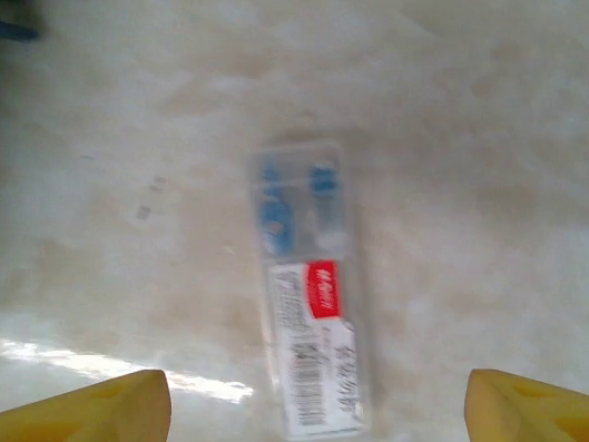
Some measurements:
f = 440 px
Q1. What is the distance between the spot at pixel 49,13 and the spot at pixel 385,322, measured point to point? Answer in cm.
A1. 19.6 cm

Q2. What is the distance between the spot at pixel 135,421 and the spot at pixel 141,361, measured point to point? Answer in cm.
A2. 13.0 cm

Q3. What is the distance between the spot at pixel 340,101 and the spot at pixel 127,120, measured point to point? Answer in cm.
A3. 9.1 cm

